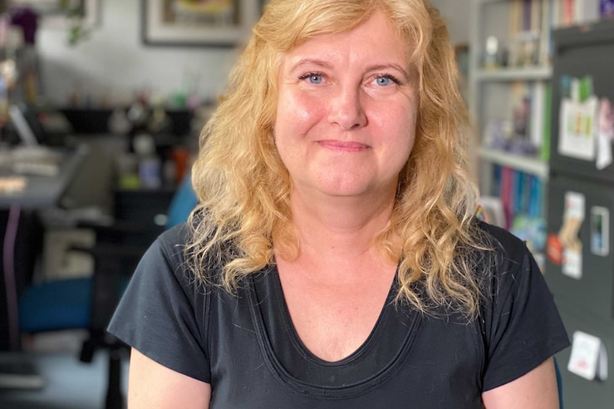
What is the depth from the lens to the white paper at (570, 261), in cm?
263.1
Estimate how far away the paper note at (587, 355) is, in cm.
248.8
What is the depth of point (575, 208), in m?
2.617
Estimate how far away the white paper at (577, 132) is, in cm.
263.1
